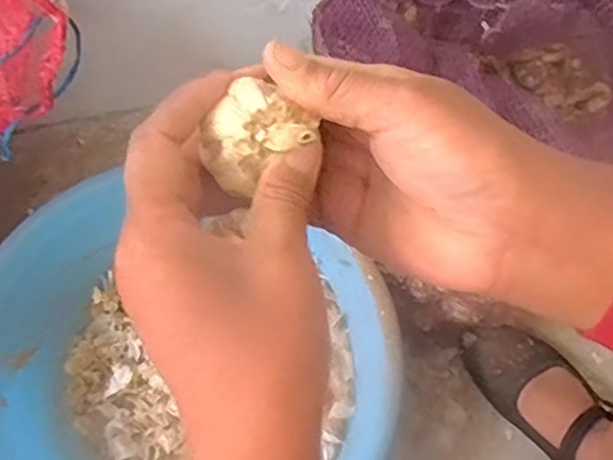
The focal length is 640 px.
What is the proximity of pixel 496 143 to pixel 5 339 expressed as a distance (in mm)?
568

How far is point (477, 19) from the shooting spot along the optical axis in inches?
22.50

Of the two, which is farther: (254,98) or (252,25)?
(252,25)

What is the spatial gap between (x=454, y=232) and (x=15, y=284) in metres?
0.546

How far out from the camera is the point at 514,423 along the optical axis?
2.263ft

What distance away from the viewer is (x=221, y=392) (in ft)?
0.669

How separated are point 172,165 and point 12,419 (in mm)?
493

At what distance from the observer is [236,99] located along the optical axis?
247mm

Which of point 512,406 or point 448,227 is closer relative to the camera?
point 448,227

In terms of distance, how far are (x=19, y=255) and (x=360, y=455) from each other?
0.394 m

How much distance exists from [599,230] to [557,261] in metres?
0.018

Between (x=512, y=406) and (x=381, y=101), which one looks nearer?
(x=381, y=101)

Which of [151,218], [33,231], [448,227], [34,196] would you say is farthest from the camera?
[34,196]

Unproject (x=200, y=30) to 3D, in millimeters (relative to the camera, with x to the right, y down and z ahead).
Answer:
(-118, -222, 714)

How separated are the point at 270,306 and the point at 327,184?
0.088 metres

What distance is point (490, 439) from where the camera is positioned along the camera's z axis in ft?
2.268

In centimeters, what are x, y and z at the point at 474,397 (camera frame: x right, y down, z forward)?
(18.3, 18.3, 70.0)

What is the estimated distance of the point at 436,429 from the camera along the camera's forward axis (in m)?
0.699

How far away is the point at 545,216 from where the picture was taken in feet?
0.738

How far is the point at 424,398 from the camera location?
2.314 feet

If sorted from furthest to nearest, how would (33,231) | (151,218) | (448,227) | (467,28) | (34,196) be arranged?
(34,196)
(33,231)
(467,28)
(448,227)
(151,218)

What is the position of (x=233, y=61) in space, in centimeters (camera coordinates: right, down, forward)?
(-8.6, -20.0, 76.0)

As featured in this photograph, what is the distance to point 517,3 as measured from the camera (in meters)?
0.536
